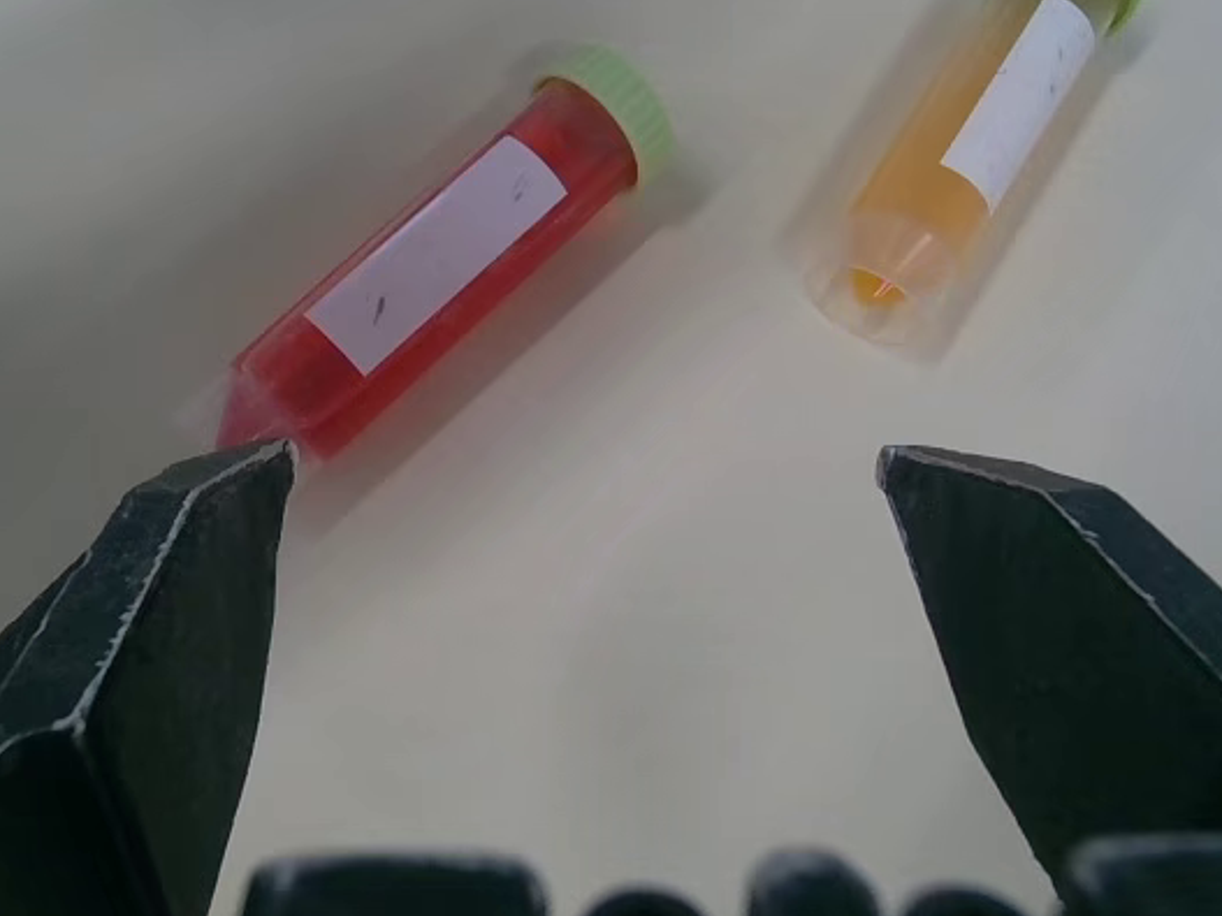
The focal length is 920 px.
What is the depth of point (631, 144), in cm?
20.9
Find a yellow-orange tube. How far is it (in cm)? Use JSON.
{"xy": [975, 128], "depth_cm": 22.0}
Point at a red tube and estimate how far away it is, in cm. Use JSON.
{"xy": [430, 267], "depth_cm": 18.7}
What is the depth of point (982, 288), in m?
0.228
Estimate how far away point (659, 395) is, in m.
0.210
